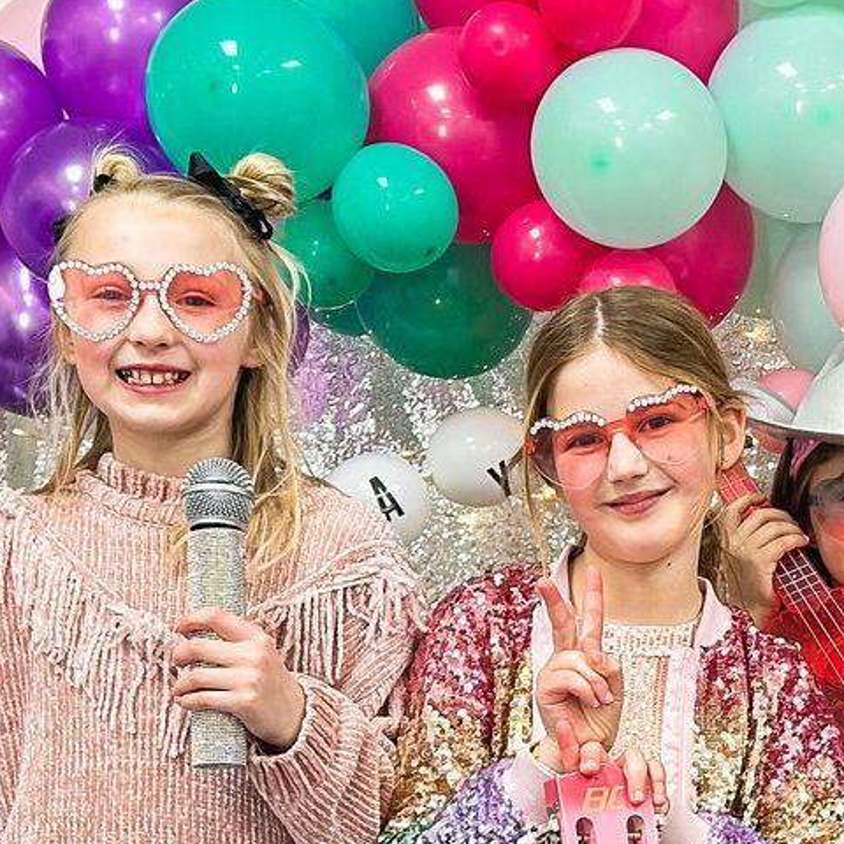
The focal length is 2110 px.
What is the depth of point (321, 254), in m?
3.018
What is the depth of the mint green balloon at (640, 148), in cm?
281.8
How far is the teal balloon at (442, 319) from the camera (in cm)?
313.1
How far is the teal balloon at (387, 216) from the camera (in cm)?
288.7
